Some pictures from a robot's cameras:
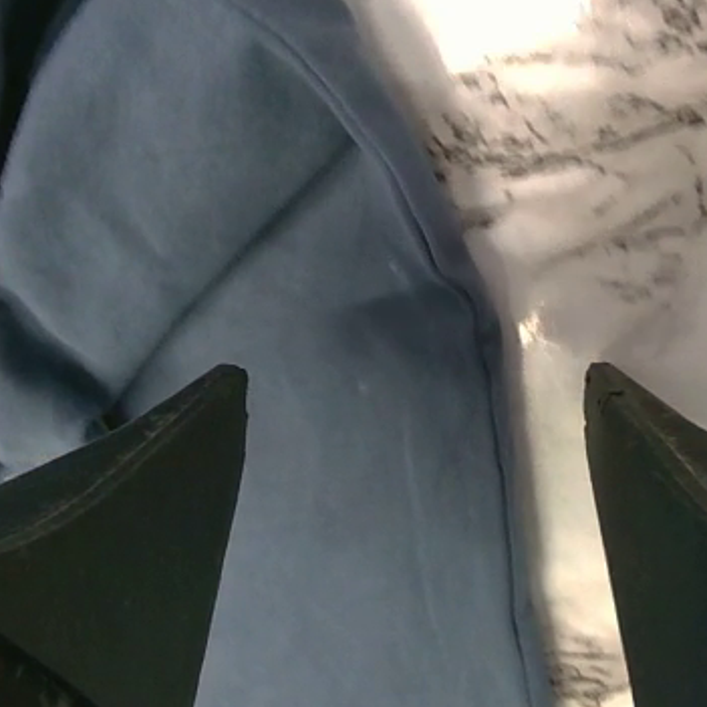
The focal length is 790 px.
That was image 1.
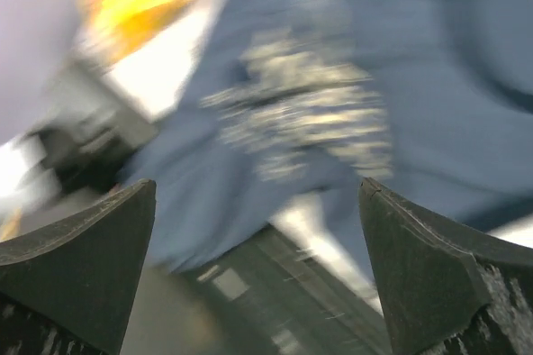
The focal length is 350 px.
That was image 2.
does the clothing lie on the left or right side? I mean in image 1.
left
